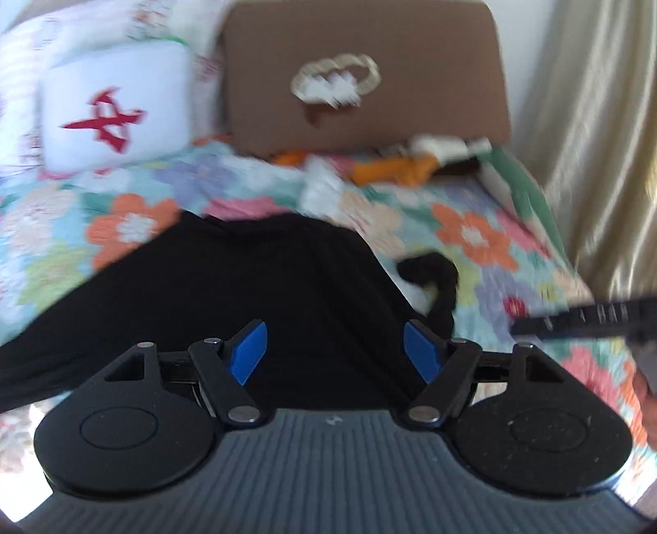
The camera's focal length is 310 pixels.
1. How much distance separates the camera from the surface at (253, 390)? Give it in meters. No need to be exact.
Roughly 0.24 meters from the viewpoint.
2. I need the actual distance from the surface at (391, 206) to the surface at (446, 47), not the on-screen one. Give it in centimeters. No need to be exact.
approx 36 centimeters
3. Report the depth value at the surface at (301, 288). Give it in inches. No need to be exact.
Depth: 13 inches.
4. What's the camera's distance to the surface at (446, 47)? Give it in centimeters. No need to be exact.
It's 49 centimeters away.
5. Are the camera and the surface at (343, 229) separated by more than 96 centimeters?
nope
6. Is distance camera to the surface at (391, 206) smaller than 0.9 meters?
yep
